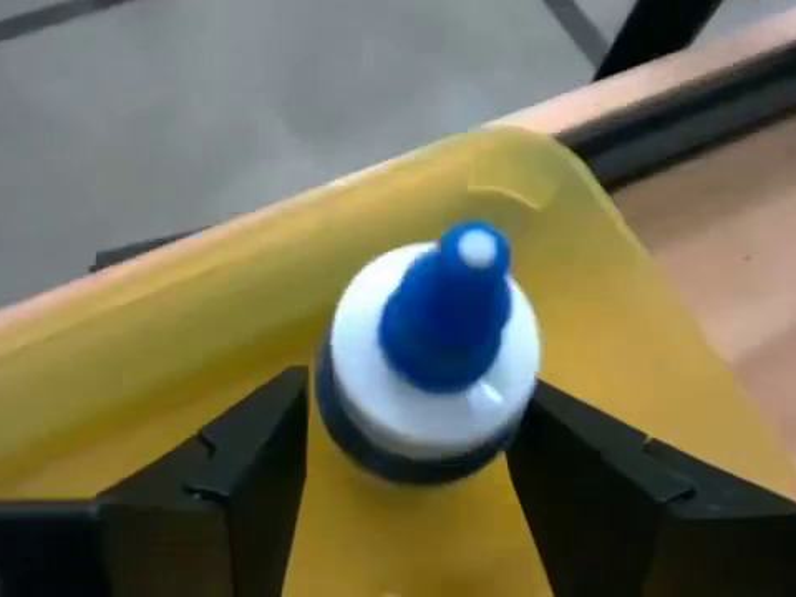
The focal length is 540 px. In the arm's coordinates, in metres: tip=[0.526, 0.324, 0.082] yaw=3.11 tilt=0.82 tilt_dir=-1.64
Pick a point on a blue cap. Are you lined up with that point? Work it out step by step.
Blue cap: pixel (431, 352)
Where the gripper would land if it went straight down: (415, 397)
Gap right in the picture ≈ -0.003 m
Gap up in the picture ≈ -0.007 m (measured parallel to the ground, though from here the point appears above the landing spot)
Picture right, in the arm's axes = (cos(yaw), sin(yaw)) = (cos(3.11), sin(3.11)) = (-1.000, 0.032)
Picture up, in the arm's axes = (-sin(yaw), cos(yaw)) = (-0.032, -1.000)
Move = gap right * picture right + gap up * picture up = -0.003 * (-1.000, 0.032) + (-0.007) * (-0.032, -1.000) = (0.003, 0.007) m
New position = tip + move = (0.526, 0.324) + (0.003, 0.007) = (0.529, 0.331) m
Distance to move = sqrt(0.003^2 + 0.007^2) = 0.008 m
Lined up (within 0.02 m)? 0.008 < 0.02, so yes
